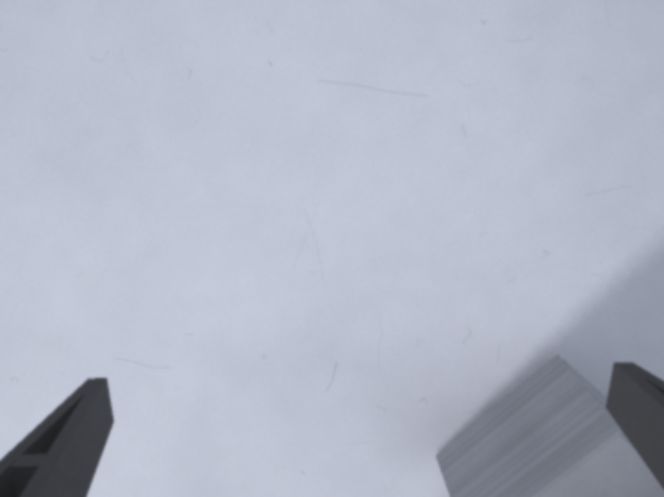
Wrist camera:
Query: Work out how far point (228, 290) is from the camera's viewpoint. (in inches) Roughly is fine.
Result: Its depth is about 7 inches.
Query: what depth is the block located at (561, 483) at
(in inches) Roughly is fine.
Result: 7 inches.
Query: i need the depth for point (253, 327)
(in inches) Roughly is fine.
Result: 7 inches from the camera.
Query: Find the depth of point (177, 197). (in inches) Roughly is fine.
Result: Around 6 inches.
